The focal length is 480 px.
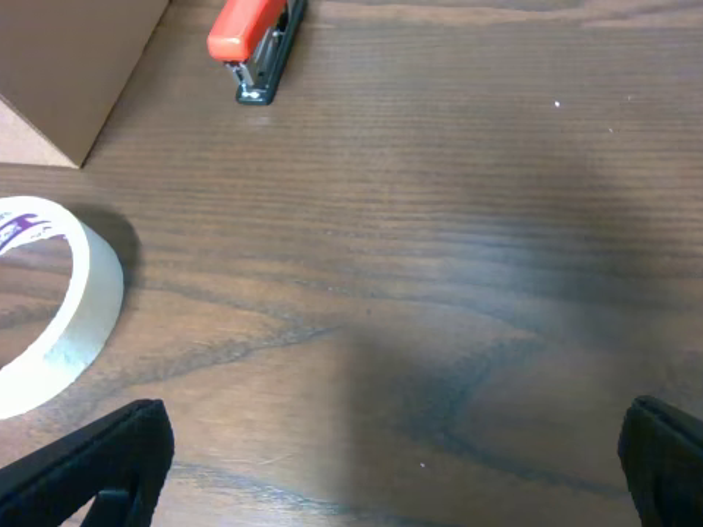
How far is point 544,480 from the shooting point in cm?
15.6

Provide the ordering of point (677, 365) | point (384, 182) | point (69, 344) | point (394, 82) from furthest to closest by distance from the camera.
point (394, 82), point (384, 182), point (69, 344), point (677, 365)

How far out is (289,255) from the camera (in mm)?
211

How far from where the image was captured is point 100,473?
0.079m

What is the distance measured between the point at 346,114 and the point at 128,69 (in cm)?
13.4

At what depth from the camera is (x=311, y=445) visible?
174mm

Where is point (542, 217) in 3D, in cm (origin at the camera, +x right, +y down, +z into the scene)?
(8.3, -2.0, 19.9)

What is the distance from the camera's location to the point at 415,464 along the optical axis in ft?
0.543

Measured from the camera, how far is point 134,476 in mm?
88

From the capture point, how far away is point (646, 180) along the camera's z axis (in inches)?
7.83

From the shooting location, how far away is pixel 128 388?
19.6 centimetres

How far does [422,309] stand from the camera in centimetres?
19.0

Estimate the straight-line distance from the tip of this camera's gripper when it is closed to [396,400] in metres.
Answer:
0.084

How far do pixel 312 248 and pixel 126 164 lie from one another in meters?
0.113

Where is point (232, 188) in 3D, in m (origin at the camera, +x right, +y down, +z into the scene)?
(-0.056, -0.036, 0.233)

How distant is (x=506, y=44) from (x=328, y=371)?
0.195 m

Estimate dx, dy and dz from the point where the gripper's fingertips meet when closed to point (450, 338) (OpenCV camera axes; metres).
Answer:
(0.031, -0.005, 0.088)

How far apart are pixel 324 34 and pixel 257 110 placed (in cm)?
6.4

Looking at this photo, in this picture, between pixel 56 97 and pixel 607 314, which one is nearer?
pixel 607 314

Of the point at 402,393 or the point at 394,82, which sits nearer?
the point at 402,393

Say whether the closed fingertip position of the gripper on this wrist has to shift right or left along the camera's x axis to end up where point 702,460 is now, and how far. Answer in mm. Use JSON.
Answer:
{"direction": "right", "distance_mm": 44}

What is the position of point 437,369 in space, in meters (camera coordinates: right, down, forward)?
(0.033, 0.040, 0.179)

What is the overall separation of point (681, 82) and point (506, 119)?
90 mm

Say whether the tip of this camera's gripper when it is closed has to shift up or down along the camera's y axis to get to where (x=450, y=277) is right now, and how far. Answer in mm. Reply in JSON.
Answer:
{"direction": "up", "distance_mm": 29}

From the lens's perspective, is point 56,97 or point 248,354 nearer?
point 248,354

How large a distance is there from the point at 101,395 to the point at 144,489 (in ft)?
0.400

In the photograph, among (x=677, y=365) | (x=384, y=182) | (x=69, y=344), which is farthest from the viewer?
(x=384, y=182)
